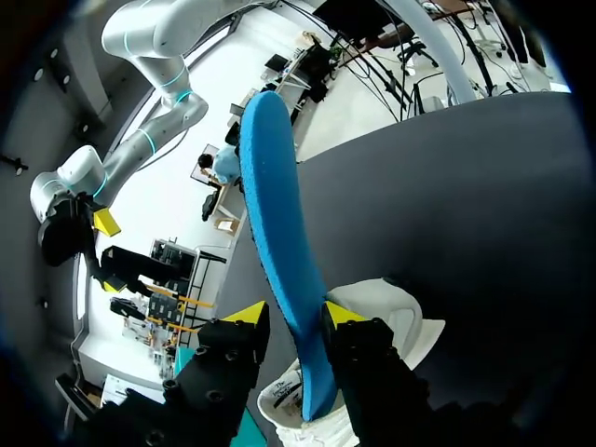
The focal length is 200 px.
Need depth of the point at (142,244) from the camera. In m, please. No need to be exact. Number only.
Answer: 2.3
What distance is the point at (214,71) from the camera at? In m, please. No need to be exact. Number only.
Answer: 2.6
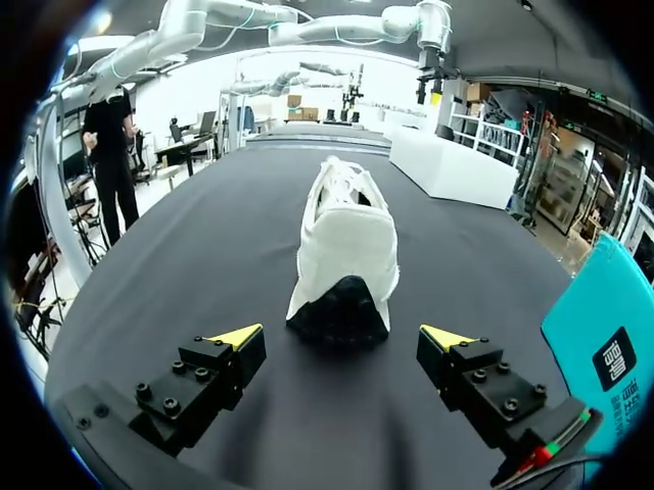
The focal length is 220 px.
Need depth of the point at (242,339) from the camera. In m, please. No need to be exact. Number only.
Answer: 0.1
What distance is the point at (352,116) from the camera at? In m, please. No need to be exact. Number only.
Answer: 3.3
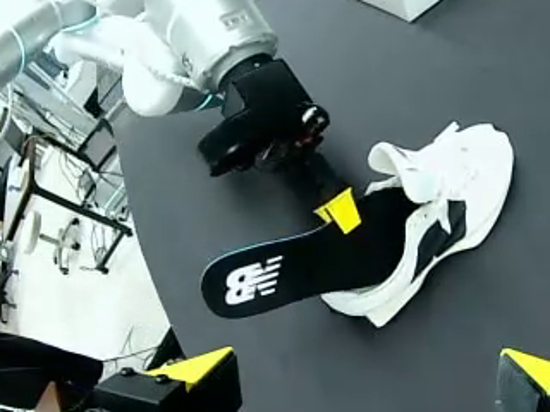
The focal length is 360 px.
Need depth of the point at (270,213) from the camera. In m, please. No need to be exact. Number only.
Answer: 0.6
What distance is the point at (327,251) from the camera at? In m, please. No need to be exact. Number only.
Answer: 0.3
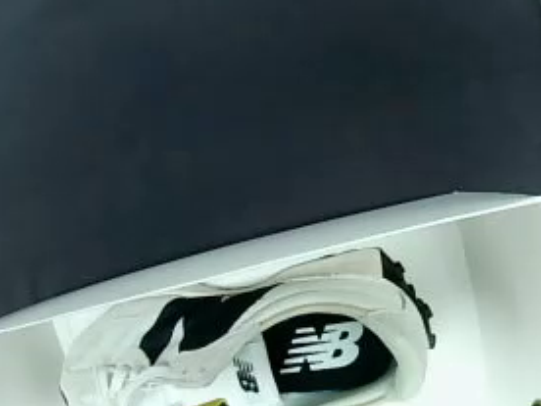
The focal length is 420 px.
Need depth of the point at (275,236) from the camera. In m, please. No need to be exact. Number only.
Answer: 0.3
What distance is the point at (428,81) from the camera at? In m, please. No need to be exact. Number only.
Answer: 0.3
